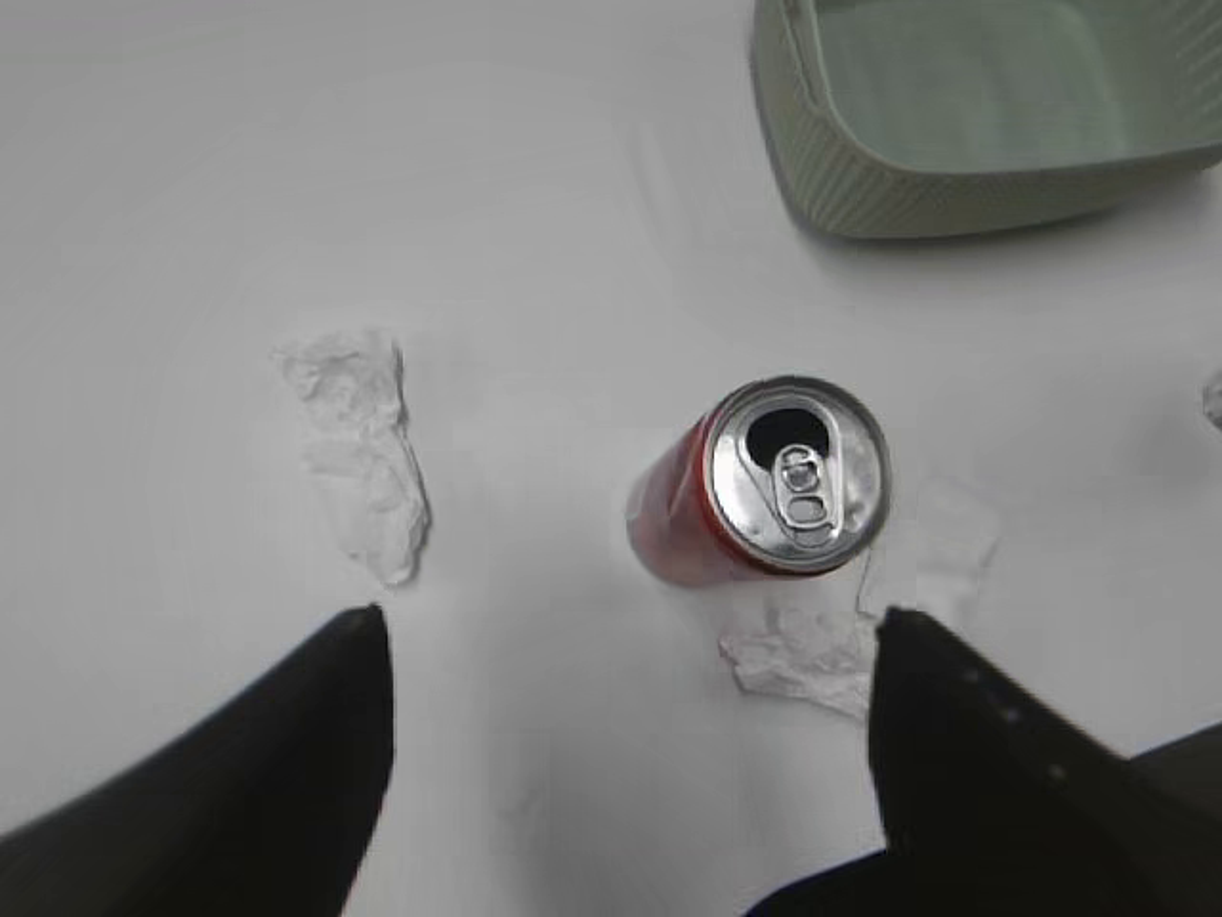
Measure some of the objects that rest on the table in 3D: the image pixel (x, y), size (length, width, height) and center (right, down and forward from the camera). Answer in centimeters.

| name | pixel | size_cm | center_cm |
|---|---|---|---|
| red soda can | [785, 476] | [5.4, 5.3, 14.1] | [4.1, 1.8, 32.3] |
| crumpled white tissue | [363, 469] | [9.7, 4.3, 2.4] | [-9.6, 0.1, 36.9] |

